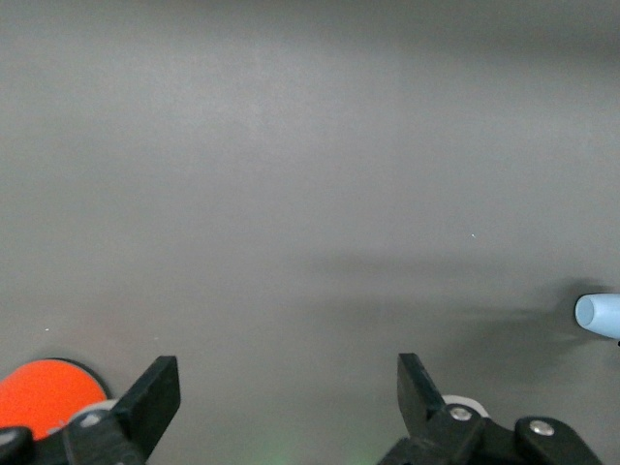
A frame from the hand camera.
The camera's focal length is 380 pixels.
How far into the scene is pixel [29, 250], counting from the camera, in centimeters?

60.7

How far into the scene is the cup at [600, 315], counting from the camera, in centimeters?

56.0

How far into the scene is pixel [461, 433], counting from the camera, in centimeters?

9.7

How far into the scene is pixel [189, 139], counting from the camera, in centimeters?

56.8

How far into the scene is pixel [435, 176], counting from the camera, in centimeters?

57.5

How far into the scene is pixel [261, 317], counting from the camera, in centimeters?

62.5

